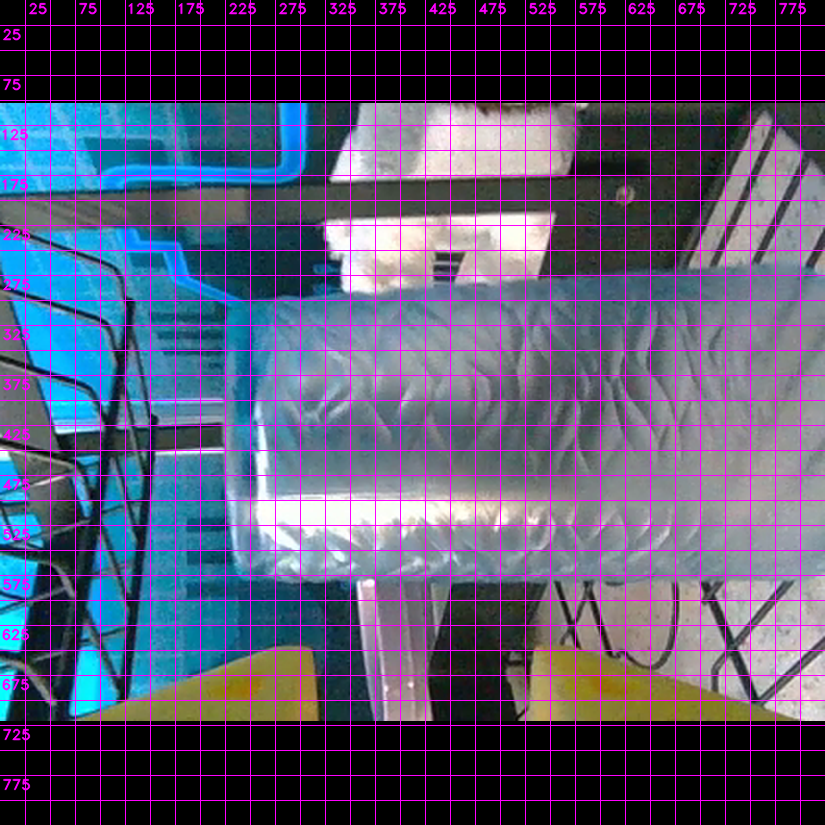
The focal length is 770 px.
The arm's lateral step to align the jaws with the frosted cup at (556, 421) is 2.9 centimeters right.
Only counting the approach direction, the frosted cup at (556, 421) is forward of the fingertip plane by 7.7 centimeters.
